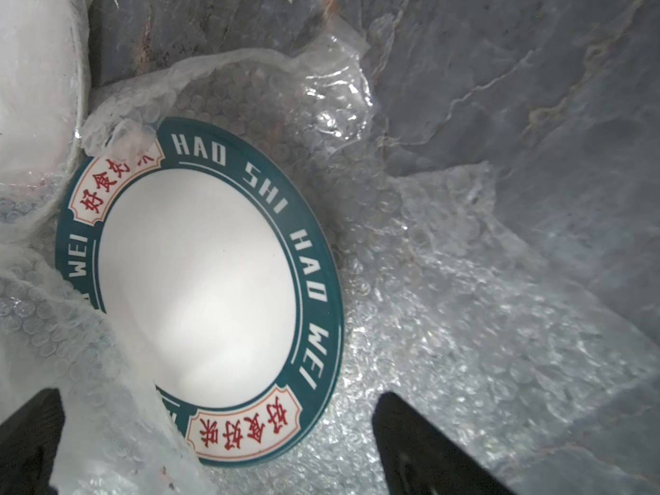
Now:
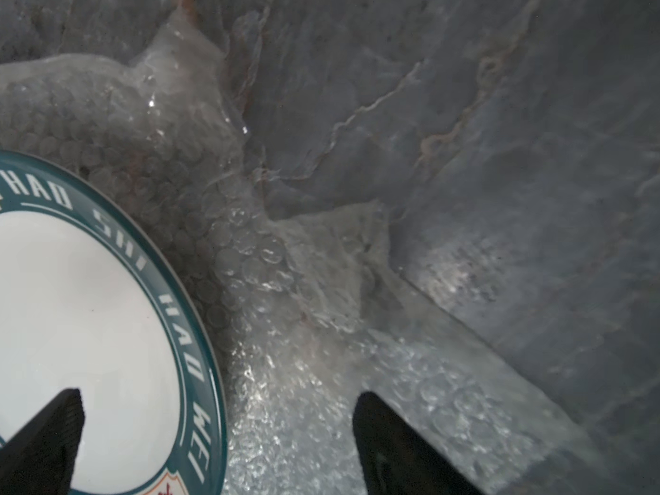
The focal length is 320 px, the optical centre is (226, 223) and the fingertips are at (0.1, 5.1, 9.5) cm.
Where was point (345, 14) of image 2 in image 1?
[468, 15]
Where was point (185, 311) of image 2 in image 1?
[318, 243]
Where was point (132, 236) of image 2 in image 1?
[276, 185]
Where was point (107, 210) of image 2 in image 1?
[260, 164]
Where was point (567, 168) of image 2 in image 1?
out of view
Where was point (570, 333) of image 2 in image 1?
out of view
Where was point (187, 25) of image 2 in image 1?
[345, 25]
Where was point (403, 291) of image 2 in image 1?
[506, 236]
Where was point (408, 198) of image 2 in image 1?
[515, 159]
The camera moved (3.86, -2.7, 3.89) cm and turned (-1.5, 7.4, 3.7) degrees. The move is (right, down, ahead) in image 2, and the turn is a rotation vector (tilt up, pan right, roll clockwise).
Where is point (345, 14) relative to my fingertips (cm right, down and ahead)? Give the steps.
Same point in image 1: (468, 15)
Lens distortion: small
Corrected for the turn = (468, 15) rotated by (1.5, -7.4, -3.7) degrees = (399, 7)
Parallax in x = 399 - 345 = 54 px
Pixels from centre = 399 - 226 = 173 px
Depth = (focal length * move right - pixels from centre * move ahead) / parallax = (320 * 3.86 - 173 * 3.89) / 54 = (1235.2 - 672.97) / 54 = 562.23 / 54 = 10.4 cm
Right of the camera ~ 3.9 cm
Down from the camera ~ -6.3 cm
Offset = (right, down, depth) - fingertips = (3.9, -6.3, 10.4) - (0.1, 5.1, 9.5) = (3.8, -11.4, 0.9) cm
Between the fingers? no
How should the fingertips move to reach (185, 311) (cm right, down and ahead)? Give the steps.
Same point in image 1: (318, 243)
Lens distortion: small
Corrected for the turn = (318, 243) rotated by (1.5, -7.4, -3.7) degrees = (275, 230)
Parallax in x = 275 - 185 = 90 px
Pixels from centre = 275 - 226 = 49 px
Depth = (focal length * move right - pixels from centre * move ahead) / parallax = (320 * 3.86 - 49 * 3.89) / 90 = (1235.2 - 190.61) / 90 = 1044.59 / 90 = 11.6 cm
Right of the camera ~ -1.5 cm
Down from the camera ~ 3.0 cm
Offset = (right, down, depth) - fingertips = (-1.5, 3.0, 11.6) - (0.1, 5.1, 9.5) = (-1.6, -2.1, 2.1) cm
Between the fingers? no
